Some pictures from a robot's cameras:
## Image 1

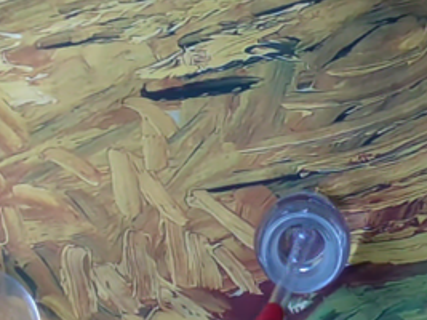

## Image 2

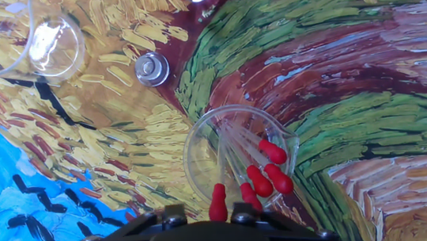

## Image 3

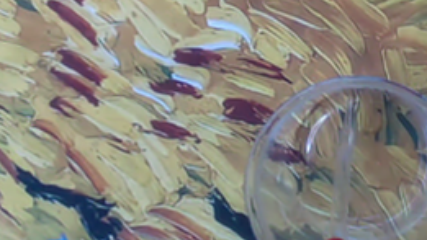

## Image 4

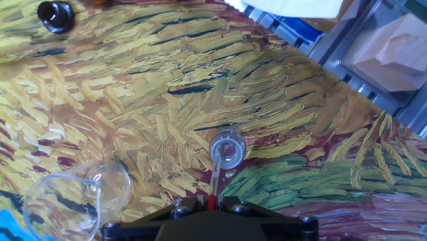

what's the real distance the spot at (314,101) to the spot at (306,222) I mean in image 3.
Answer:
62 mm
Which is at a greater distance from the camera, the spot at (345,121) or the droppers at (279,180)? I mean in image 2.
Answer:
the spot at (345,121)
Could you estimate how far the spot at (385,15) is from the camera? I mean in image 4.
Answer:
396 mm
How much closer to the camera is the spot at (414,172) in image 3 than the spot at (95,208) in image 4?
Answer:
59 mm
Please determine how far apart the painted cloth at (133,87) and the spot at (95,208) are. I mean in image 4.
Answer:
179 mm
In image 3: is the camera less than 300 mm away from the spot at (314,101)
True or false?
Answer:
false
